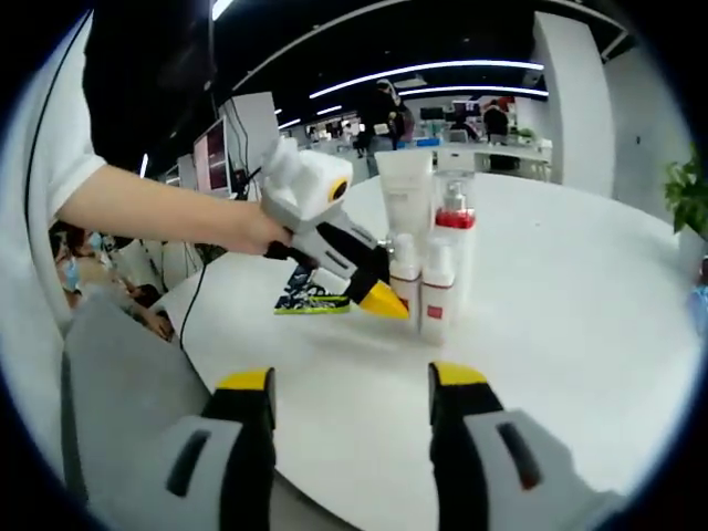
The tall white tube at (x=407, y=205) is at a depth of 22 centimetres.
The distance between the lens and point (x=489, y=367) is 18 centimetres.
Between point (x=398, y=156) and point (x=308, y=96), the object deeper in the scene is point (x=308, y=96).
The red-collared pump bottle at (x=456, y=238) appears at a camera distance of 19 centimetres.
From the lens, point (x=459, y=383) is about 8 centimetres away.
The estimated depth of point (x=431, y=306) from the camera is 20 centimetres.
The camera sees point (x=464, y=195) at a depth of 19 centimetres.
